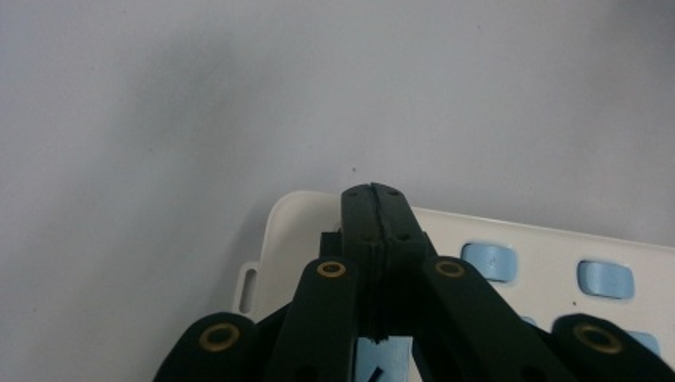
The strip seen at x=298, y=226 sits 0.114 meters from the camera.
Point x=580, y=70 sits 0.181 meters from the camera.
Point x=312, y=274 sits 0.070 meters from the camera.
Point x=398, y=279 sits 0.077 meters from the camera.
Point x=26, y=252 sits 0.129 meters from the camera.
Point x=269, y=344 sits 0.062 meters from the camera.
